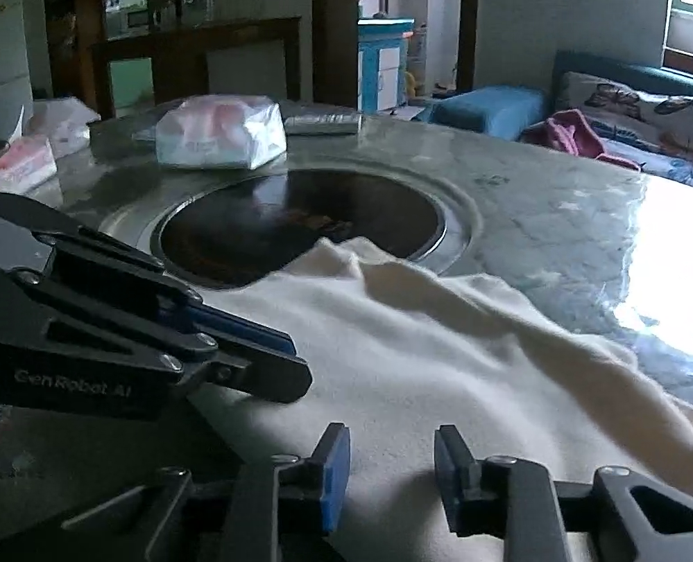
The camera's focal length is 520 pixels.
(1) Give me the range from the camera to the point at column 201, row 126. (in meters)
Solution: Approximately 0.500 m.
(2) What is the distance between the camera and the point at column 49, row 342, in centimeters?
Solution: Approximately 11.7 cm.
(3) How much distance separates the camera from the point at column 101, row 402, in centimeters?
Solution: Approximately 13.0 cm.
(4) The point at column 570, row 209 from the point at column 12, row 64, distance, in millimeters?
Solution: Approximately 4524 mm.
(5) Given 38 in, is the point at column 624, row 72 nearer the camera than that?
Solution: No.
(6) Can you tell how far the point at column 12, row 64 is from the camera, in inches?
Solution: Approximately 130.7 in.
